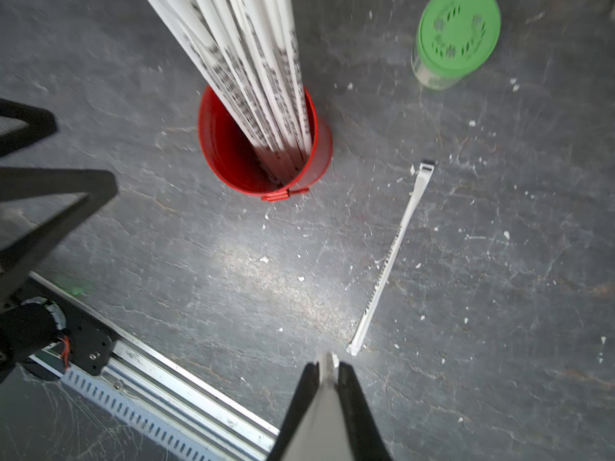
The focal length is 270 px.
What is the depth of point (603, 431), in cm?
32.3
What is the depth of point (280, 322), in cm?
35.0
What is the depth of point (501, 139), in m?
0.29
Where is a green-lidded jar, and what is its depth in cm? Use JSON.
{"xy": [458, 29], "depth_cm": 23.4}
